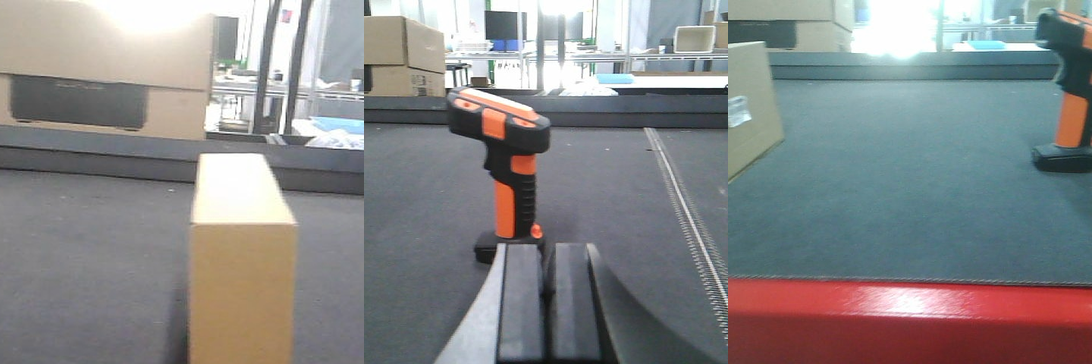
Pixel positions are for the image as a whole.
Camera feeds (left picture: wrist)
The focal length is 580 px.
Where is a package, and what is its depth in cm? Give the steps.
Location: (244, 287)
Edge pixels: (188, 284), (295, 290)
Apparent size = sqrt((295 - 188)^2 + (290 - 284)^2) = 107 px
Physical size: about 5.4 cm
Distance = focal length * physical size / apparent size = 580 * 5.4 / 107 = 29.3 cm
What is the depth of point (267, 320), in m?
0.299
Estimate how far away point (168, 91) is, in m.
1.036
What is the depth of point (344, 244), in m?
0.774
